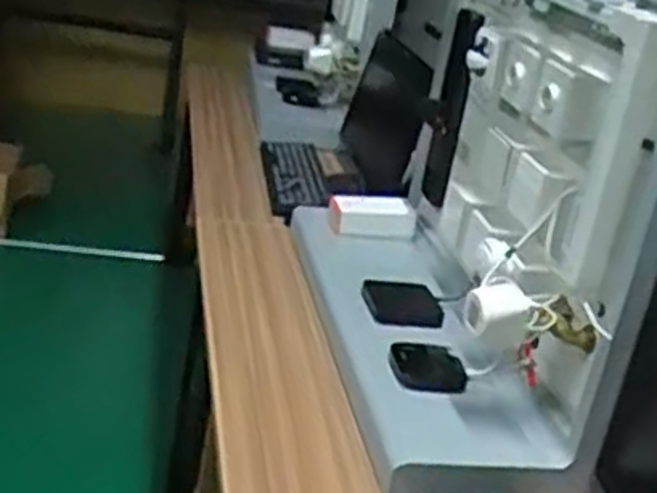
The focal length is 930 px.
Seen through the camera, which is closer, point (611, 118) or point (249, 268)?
point (611, 118)

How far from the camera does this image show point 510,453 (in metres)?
1.262

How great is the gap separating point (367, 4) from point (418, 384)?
1.484 meters

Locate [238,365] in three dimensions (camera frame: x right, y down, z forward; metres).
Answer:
(-0.146, 0.193, 1.517)

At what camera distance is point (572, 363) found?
1.259 m

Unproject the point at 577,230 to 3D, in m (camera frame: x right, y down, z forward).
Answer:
(0.327, -0.021, 1.224)

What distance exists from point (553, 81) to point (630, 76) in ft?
0.669

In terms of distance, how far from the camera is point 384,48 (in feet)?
8.266

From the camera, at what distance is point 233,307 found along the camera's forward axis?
166.1cm

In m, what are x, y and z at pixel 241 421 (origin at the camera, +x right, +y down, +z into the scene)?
(-0.132, 0.266, 1.423)

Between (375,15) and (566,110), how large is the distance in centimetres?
141.6

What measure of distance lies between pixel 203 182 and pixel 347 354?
0.761 metres

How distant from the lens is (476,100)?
1731 mm

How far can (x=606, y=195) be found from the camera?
3.842 feet

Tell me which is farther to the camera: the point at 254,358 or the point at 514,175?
the point at 254,358

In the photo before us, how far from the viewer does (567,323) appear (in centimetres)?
125.8

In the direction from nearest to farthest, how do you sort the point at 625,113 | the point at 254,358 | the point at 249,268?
the point at 625,113 → the point at 254,358 → the point at 249,268

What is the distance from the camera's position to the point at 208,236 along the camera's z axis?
1.956 metres

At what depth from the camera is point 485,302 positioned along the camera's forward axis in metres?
1.240

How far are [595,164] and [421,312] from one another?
45.1 centimetres

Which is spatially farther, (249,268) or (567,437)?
(249,268)

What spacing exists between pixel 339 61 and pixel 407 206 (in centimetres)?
102.4

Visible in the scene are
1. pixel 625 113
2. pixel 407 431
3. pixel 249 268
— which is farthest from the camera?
pixel 249 268
